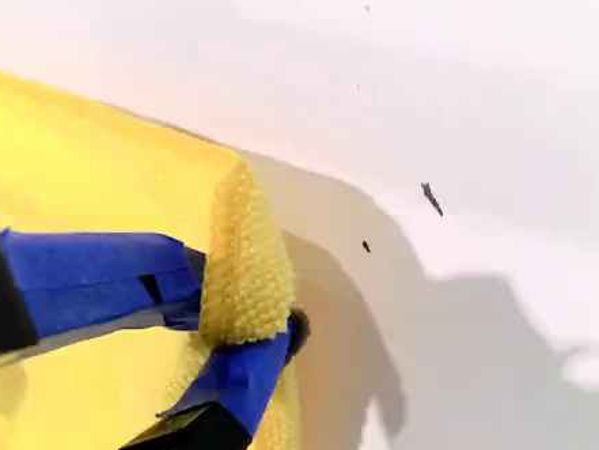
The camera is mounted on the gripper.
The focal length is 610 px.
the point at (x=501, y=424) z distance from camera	142mm
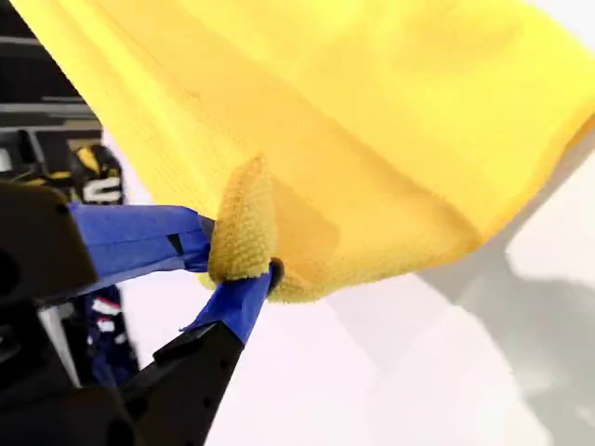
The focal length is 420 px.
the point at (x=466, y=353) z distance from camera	225mm
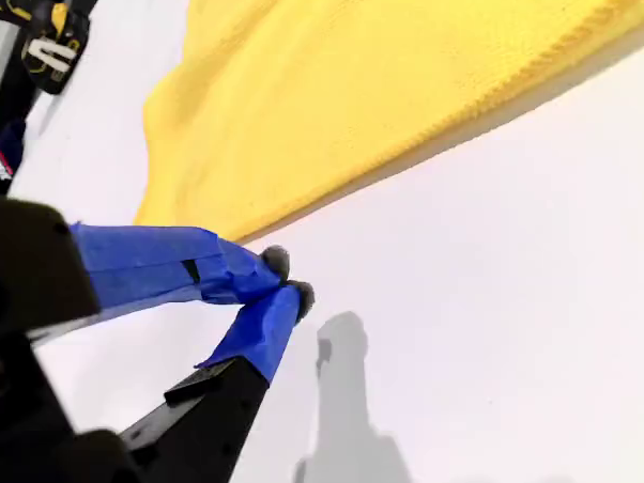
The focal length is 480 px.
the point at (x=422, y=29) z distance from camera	163mm
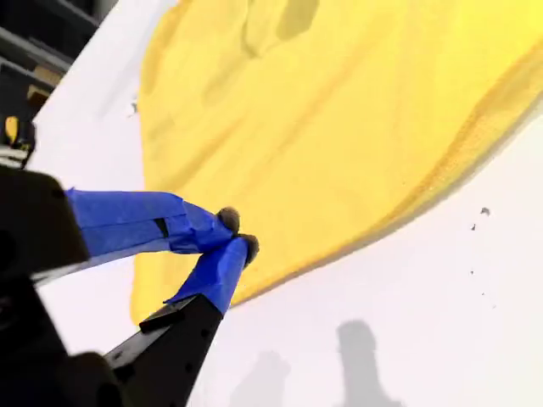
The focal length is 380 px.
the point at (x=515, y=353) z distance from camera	151mm
